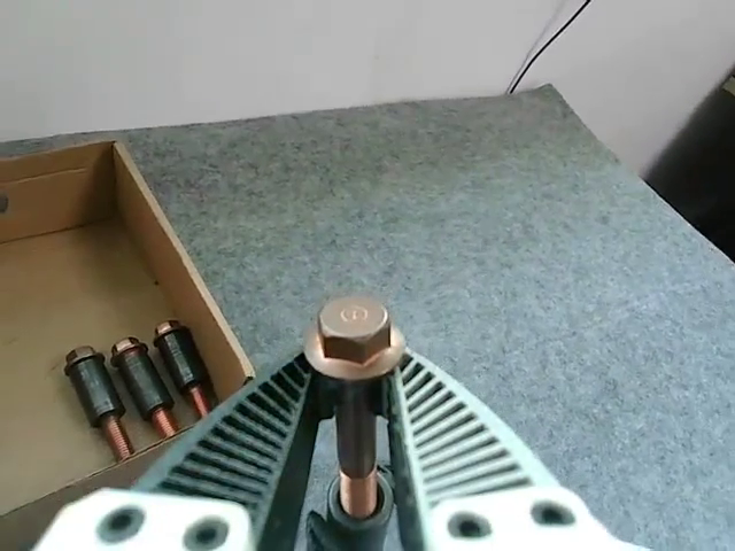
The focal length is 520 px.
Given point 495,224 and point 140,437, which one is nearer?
point 140,437

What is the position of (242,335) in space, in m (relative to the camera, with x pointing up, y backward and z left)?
(-0.038, -0.323, 0.077)

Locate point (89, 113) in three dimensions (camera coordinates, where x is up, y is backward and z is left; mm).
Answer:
(119, -381, 204)

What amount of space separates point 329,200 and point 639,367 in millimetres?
276

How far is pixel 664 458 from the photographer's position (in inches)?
13.91

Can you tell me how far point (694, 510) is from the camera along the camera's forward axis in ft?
1.09

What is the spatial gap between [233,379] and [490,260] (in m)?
0.25

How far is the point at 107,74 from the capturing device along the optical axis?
0.36 metres

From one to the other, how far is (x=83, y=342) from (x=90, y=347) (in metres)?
0.03

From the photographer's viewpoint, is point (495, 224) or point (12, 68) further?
point (495, 224)

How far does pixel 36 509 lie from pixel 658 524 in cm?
33.9

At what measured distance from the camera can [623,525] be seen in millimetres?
315

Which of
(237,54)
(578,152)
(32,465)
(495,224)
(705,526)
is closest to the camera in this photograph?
(32,465)

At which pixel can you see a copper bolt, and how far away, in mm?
(354, 396), 108 mm

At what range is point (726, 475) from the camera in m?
0.36

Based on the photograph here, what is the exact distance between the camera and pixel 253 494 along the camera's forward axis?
0.08 m

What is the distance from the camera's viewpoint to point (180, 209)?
14.62 inches

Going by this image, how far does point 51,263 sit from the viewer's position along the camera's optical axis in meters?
0.33
